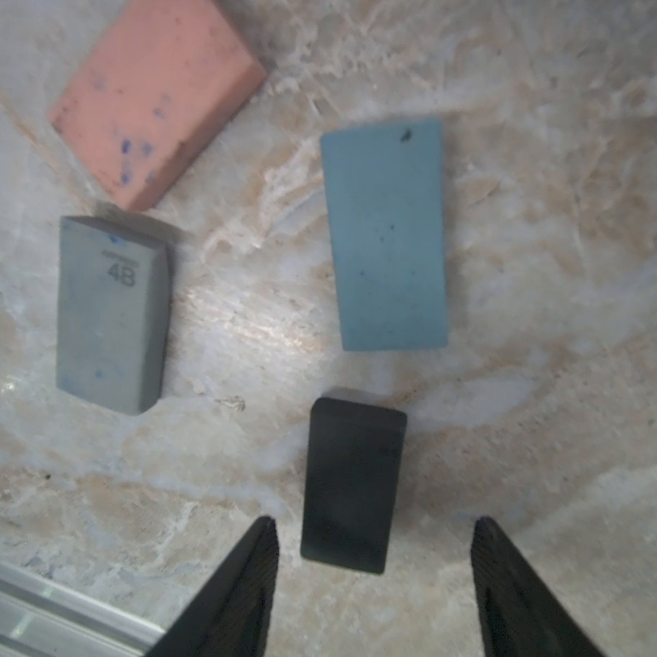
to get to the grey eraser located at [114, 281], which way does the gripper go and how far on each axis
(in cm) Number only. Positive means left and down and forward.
6.5, -5.7, 2.3

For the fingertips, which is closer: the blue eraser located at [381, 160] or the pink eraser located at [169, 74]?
blue eraser

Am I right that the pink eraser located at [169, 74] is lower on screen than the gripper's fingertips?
no

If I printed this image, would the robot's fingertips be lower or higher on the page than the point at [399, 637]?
higher

